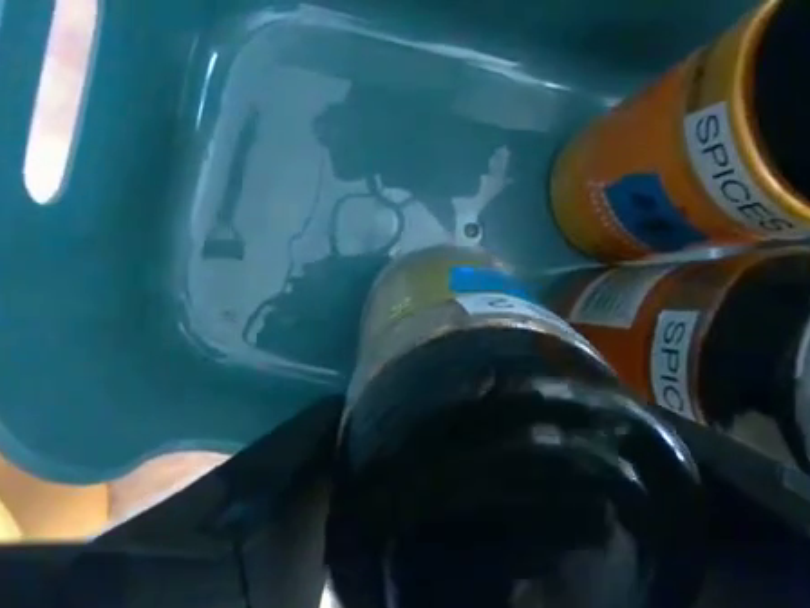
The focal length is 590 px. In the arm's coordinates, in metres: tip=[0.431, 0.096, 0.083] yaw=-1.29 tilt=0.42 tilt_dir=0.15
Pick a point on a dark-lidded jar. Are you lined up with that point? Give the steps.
Dark-lidded jar: pixel (514, 518)
Spot straight below the gripper: (472, 428)
Gap right in the picture ≈ -0.002 m
Gap up in the picture ≈ -0.005 m
Picture right, in the arm's axes = (cos(yaw), sin(yaw)) = (cos(-1.29), sin(-1.29)) = (0.277, -0.961)
Picture up, in the arm's axes = (-sin(yaw), cos(yaw)) = (0.961, 0.277)
Move = gap right × picture right + gap up × picture up = -0.002 × (0.277, -0.961) + (-0.005) × (0.961, 0.277) = (-0.005, 0.001) m
New position = tip + move = (0.431, 0.096) + (-0.005, 0.001) = (0.426, 0.097) m
Distance to move = √((-0.005)² + 0.001²) = 0.005 m
Lined up (within 0.02 m)? 0.005 < 0.02, so yes
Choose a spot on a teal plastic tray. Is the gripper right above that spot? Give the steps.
Teal plastic tray: pixel (326, 134)
Spot straight below the gripper: (472, 428)
Gap right in the picture ≈ -0.034 m
Gap up in the picture ≈ 0.082 m
Picture right, in the arm's axes = (cos(yaw), sin(yaw)) = (cos(-1.29), sin(-1.29)) = (0.277, -0.961)
Picture up, in the arm's axes = (-sin(yaw), cos(yaw)) = (0.961, 0.277)
Move = gap right × picture right + gap up × picture up = -0.034 × (0.277, -0.961) + 0.082 × (0.961, 0.277) = (0.069, 0.055) m
New position = tip + move = (0.431, 0.096) + (0.069, 0.055) = (0.500, 0.151) m
Distance to move = √(0.069² + 0.055²) = 0.088 m
Lined up (within 0.02 m)? 0.088 ≥ 0.02, so no
